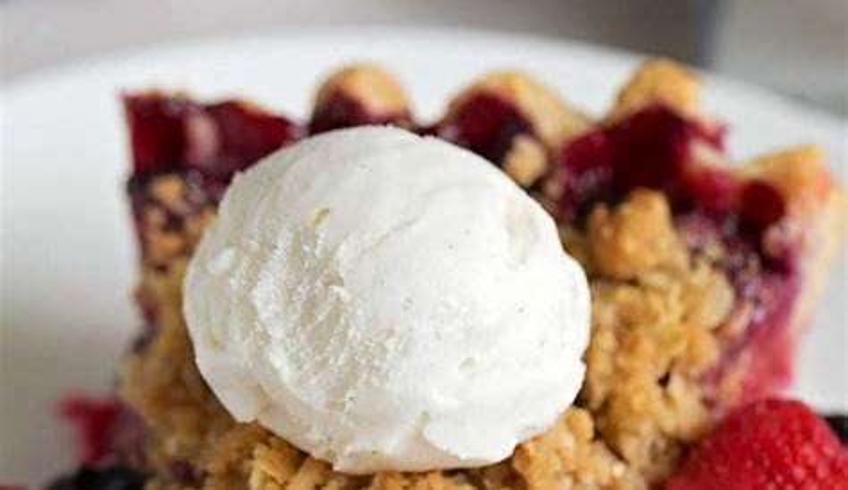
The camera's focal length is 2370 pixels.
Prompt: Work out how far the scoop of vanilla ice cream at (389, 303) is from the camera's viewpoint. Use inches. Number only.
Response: 12.7

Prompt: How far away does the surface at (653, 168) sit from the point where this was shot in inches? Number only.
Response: 15.3

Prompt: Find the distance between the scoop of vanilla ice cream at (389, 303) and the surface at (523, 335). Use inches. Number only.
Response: 0.8

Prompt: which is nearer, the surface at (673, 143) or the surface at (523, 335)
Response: surface at (523, 335)

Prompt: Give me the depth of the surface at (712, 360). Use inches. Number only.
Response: 14.4

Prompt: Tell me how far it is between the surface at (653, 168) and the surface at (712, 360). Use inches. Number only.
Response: 1.5

